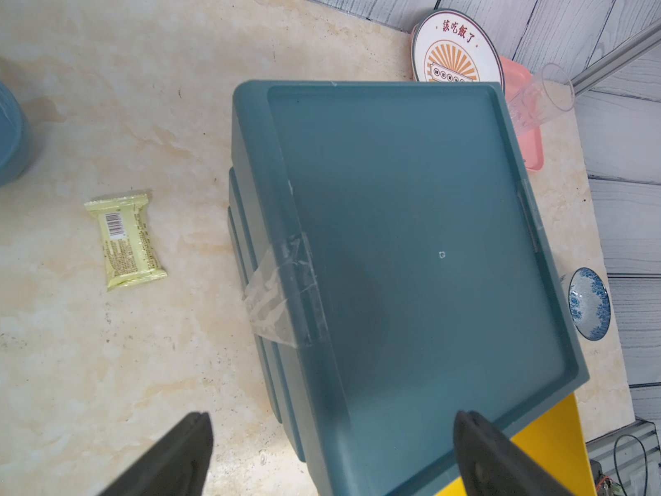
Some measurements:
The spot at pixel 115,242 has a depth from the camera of 27 centimetres.
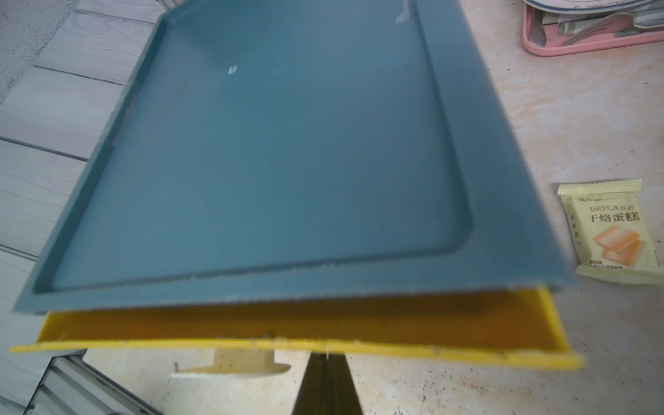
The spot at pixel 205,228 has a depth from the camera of 7 centimetres.
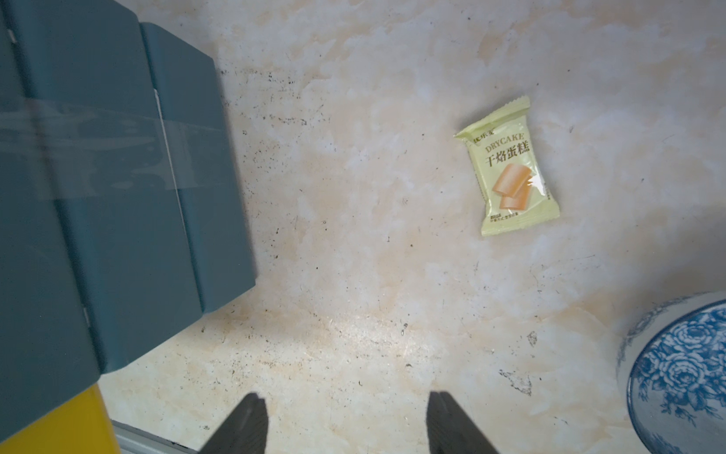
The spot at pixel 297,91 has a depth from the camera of 26 centimetres.
